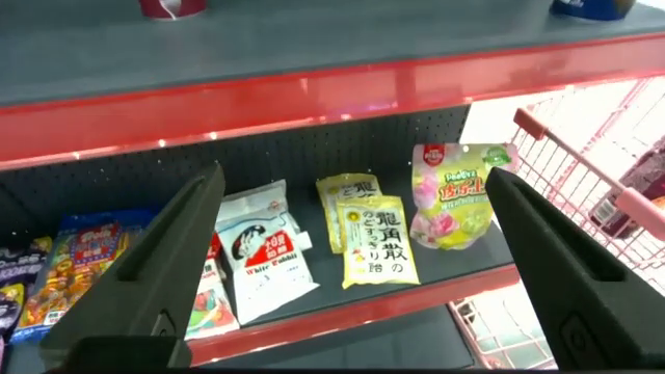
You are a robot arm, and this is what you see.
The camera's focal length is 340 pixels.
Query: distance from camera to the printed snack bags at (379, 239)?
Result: 62.0 cm.
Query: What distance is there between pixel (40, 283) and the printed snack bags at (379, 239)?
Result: 56.7 cm.
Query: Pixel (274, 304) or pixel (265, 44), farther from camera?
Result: Pixel (274, 304).
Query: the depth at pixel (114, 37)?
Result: 31.0 cm.
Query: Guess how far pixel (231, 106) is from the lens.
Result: 25.1 cm.
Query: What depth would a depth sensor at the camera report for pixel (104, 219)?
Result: 64.0 cm.
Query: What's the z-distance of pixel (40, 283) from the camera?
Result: 55.1 cm.
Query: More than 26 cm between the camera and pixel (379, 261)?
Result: Yes.
